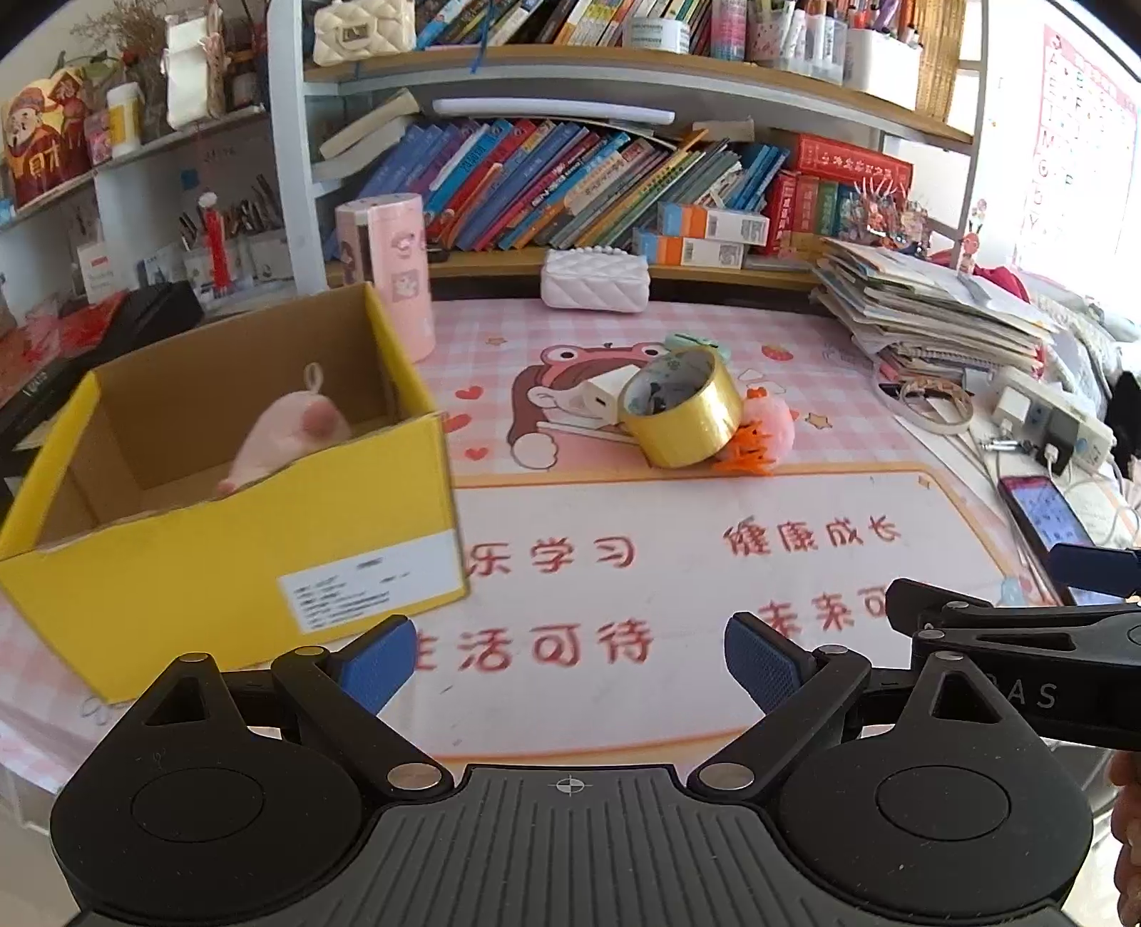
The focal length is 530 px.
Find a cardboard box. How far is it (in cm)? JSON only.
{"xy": [125, 561], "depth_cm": 16.4}
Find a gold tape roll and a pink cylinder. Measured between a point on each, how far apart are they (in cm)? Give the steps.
Gold tape roll: pixel (679, 407), depth: about 32.8 cm
Pink cylinder: pixel (398, 246), depth: about 41.3 cm
Difference in the image plane: about 27.3 cm
Depth difference = 41.3 - 32.8 = 8.5 cm
Straight-line distance = sqrt(difference in the image plane^2 + depth difference^2) = sqrt(27.3^2 + 8.5^2) = 28.6 cm
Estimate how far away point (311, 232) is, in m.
0.56
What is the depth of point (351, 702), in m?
0.08
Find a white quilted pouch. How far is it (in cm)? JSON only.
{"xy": [584, 278], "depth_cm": 55.7}
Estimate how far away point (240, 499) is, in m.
0.18
